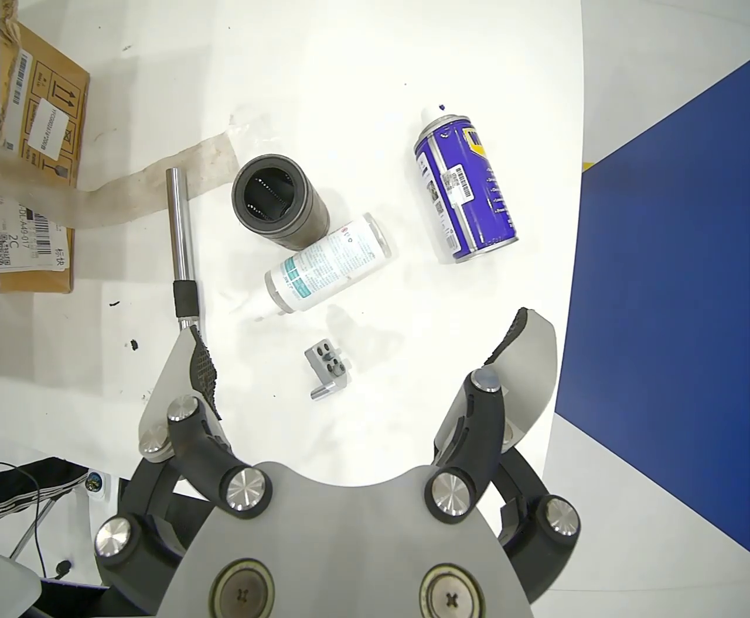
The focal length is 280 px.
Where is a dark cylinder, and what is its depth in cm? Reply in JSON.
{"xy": [278, 202], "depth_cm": 21.3}
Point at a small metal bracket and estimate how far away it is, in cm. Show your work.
Pixel: (326, 366)
Endpoints: (313, 345), (332, 391)
Apparent span = √((332 − 313)² + (391 − 345)²) = 50 px
Actual span ≈ 4.0 cm
Depth = focal length × actual span ÷ apparent span = 280 × 4.0 ÷ 50 = 22.4 cm
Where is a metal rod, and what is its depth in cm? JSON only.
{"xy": [181, 245], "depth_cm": 25.2}
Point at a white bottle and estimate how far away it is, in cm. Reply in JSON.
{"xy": [329, 264], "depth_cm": 20.4}
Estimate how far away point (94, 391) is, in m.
0.276
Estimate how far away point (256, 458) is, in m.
0.255
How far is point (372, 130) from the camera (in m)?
0.237
